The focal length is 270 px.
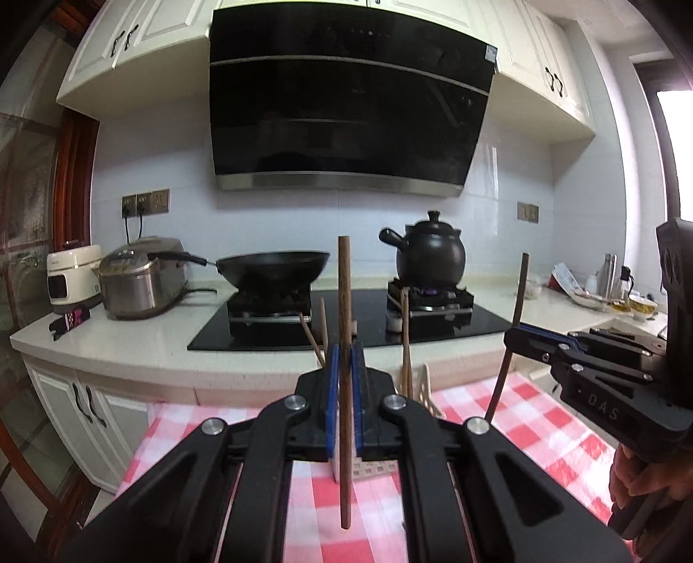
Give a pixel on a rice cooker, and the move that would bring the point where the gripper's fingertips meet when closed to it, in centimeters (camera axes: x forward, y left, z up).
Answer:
[138, 281], offset (43.3, 55.6, 4.4)

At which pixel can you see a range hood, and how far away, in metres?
(347, 95), 0.646 metres

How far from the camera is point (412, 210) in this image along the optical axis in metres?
1.01

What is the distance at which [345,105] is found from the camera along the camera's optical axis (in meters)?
0.67

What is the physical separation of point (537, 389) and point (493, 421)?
18.4cm

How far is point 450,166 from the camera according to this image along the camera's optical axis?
2.762 ft

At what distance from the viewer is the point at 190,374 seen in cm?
40.0

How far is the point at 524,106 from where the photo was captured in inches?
29.60

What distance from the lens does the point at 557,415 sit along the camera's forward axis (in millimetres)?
365

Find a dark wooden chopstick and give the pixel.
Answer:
[344,303]

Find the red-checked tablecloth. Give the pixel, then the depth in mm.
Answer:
(541, 416), 376 mm

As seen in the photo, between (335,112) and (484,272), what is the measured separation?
933mm

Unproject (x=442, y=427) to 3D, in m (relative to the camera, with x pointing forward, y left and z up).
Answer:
(0.074, -0.031, -0.046)

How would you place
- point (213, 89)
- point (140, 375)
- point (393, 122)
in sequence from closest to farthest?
point (140, 375), point (213, 89), point (393, 122)

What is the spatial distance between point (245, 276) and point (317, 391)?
557 mm

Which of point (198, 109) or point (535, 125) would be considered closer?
point (198, 109)

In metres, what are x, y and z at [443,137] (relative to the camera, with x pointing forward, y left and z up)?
(0.762, -0.330, 0.499)

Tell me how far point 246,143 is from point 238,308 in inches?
19.96

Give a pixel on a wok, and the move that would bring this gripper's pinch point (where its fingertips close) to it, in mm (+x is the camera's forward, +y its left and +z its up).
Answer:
(273,268), offset (449, 160, 71)

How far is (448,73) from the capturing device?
0.60 metres

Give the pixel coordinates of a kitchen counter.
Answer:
[130, 346]

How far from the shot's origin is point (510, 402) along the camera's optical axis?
1.452 ft

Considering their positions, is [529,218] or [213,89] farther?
[529,218]
